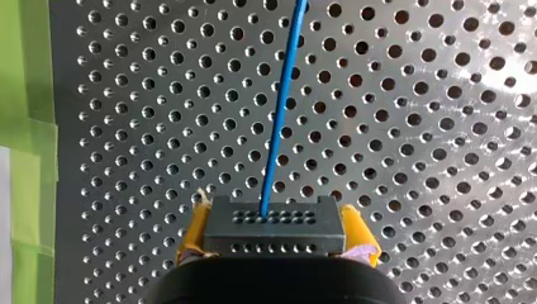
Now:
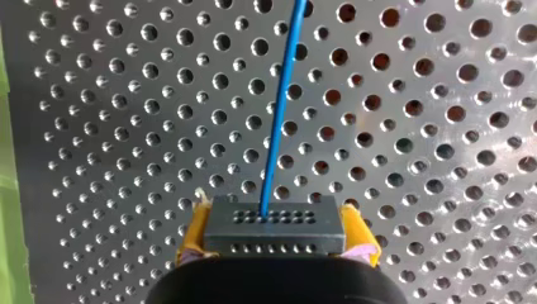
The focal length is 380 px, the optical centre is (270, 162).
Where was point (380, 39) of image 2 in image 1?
[339, 154]
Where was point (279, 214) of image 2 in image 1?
on the gripper
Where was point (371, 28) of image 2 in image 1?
[333, 147]
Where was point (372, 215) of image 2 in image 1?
hidden
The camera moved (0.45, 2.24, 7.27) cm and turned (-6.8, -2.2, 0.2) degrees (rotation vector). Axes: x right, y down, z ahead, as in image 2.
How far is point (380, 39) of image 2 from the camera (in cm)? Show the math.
Same point in image 1: (339, 154)
Lens distortion: small
Without the rotation = (339, 154) rotated by (6.8, 2.2, -0.2) degrees = (355, 108)
Disparity in y = 108 − 39 = 69 px
Pixels from centre = 108 − 162 = -54 px
Depth = (focal length × move down − pixels from centre × move ahead) / disparity = (380 × 2.24 − (-54) × 7.27) / 69 = (851.2 − (-392.58)) / 69 = 1243.78 / 69 = 18.0 cm
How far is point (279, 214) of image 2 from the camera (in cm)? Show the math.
Same point in image 1: it moves with the camera, so can't triangulate
Estimated depth ≈ 11.0 cm
